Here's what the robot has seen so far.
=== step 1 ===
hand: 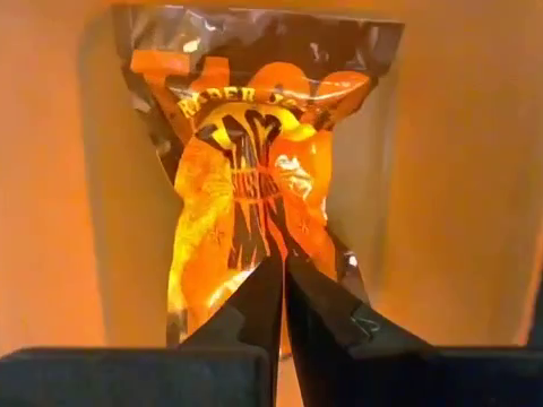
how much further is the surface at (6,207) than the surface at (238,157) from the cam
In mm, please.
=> 23
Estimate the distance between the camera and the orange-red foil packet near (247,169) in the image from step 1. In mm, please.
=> 106
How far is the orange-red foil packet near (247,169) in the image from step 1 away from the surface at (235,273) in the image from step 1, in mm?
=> 31
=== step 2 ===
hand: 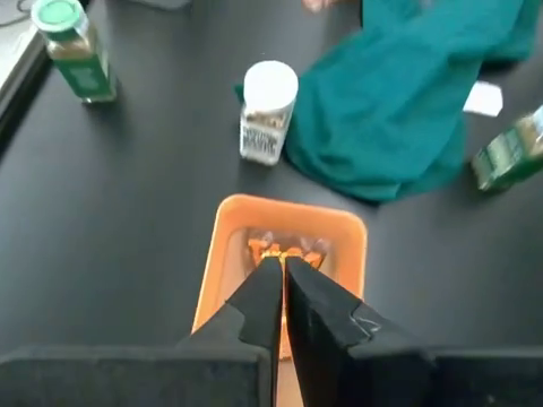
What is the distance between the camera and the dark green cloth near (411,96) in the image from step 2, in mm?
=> 392
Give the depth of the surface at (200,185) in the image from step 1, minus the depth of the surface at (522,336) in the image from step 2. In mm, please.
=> -253
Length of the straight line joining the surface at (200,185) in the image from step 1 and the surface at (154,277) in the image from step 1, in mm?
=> 54
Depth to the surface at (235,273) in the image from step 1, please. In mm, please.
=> 107
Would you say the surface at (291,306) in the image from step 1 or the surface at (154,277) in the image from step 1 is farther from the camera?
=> surface at (154,277) in the image from step 1
